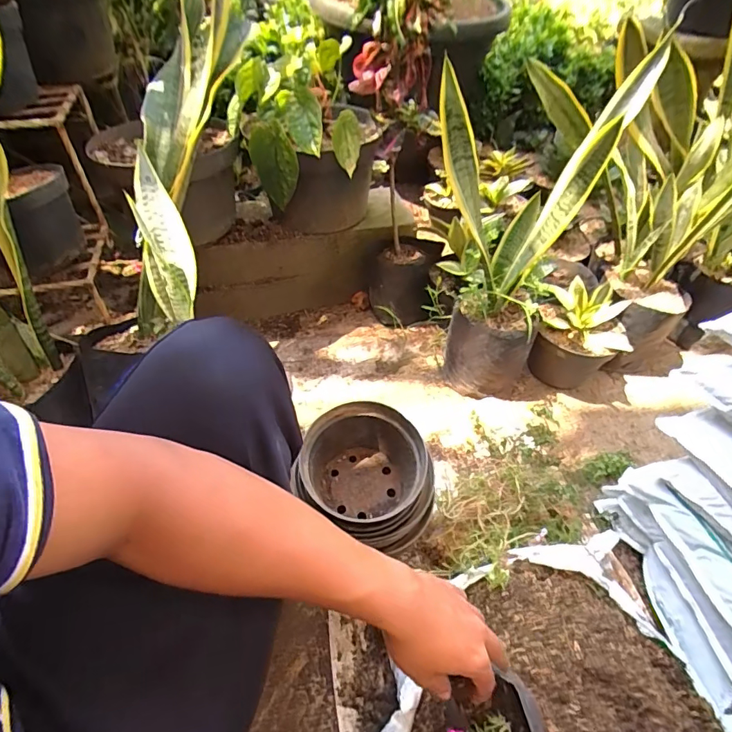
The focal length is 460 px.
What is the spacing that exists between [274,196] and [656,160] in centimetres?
76.0

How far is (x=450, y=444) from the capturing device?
85.0 cm

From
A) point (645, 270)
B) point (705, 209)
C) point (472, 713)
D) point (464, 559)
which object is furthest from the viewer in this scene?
point (645, 270)

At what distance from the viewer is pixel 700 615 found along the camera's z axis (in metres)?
0.612

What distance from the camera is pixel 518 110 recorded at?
54.82 inches

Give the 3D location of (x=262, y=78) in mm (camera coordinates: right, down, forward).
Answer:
(-198, -552, 886)

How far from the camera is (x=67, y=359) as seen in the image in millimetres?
788

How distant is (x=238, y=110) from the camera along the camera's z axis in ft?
2.959

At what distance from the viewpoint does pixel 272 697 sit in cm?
62.2

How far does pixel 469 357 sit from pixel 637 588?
17.97 inches

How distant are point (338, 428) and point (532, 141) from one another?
125.2 centimetres

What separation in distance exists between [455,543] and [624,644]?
0.751ft

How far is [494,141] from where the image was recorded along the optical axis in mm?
1426

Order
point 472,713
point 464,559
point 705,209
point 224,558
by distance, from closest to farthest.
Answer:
point 224,558 < point 472,713 < point 464,559 < point 705,209

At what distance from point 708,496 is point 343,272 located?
78.8 centimetres

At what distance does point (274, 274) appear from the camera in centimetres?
102.8

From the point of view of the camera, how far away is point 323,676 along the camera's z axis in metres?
0.633

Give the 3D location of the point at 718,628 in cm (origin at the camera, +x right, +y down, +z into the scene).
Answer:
(44.6, 33.2, 58.4)

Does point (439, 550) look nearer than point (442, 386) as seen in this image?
Yes

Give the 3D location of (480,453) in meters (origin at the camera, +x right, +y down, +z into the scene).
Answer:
(0.210, 0.159, 0.844)

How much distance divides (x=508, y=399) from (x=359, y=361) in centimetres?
32.1

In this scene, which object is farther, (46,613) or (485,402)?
(485,402)

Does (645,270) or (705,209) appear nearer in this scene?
(705,209)
